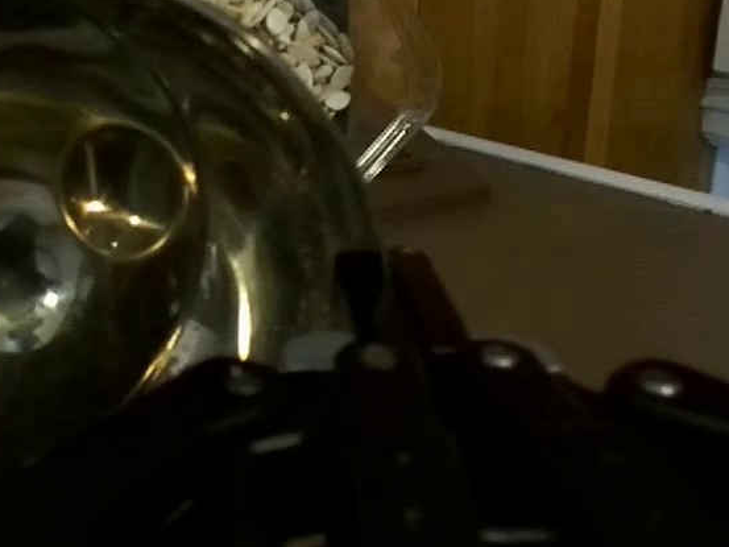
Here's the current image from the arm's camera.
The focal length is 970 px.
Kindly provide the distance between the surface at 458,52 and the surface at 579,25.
29.1 cm
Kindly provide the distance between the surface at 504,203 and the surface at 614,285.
21.6 cm
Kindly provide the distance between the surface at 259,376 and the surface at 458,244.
92.0 cm
